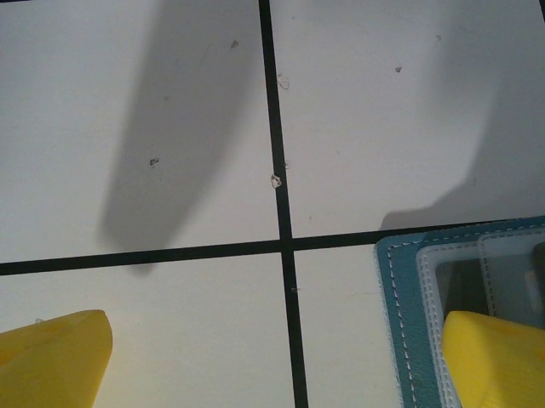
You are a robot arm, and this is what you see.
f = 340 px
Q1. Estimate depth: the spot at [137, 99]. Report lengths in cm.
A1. 12 cm.

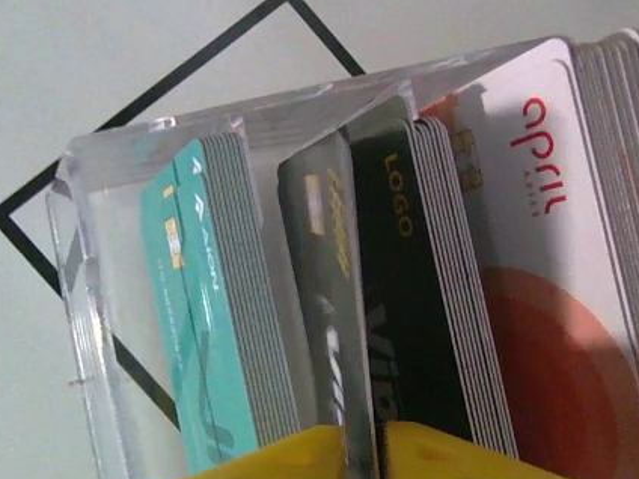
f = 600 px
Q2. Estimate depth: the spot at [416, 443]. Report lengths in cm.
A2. 8 cm.

